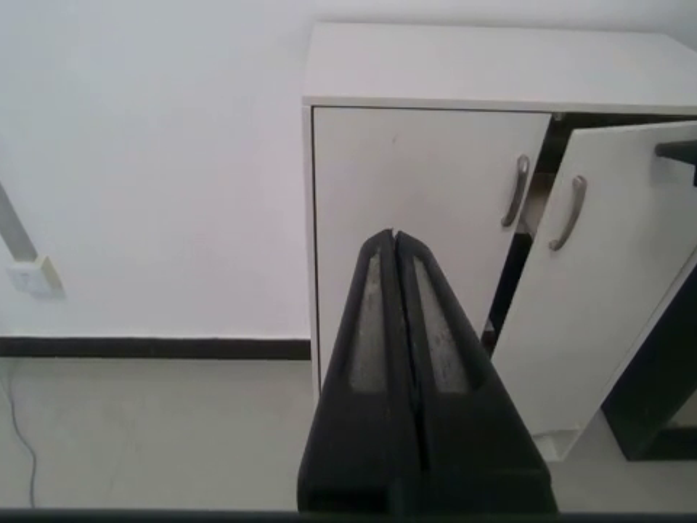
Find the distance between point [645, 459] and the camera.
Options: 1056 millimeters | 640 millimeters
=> 1056 millimeters
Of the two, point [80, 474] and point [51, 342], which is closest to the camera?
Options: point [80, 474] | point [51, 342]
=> point [80, 474]
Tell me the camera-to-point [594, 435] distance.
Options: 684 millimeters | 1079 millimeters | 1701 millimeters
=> 1079 millimeters
